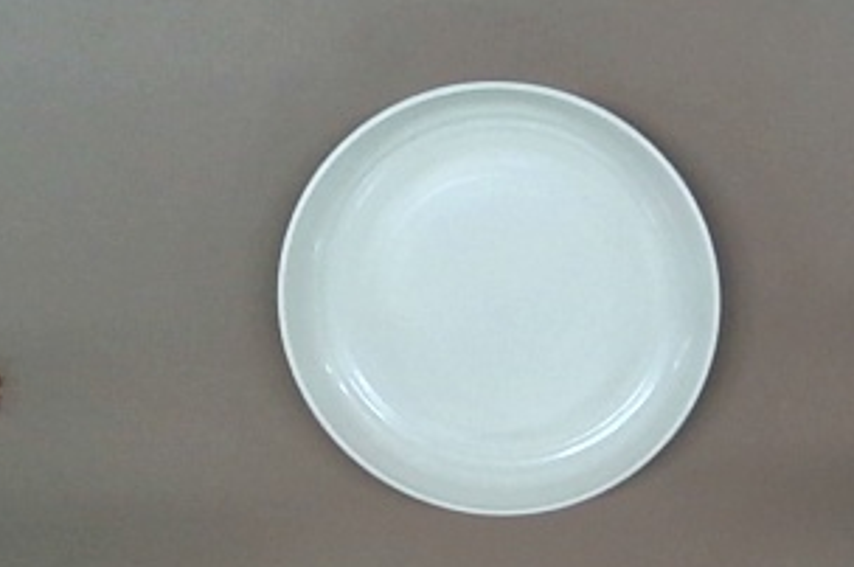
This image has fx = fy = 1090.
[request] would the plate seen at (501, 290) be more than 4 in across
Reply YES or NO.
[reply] YES.
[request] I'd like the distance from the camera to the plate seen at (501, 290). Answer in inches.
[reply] 20
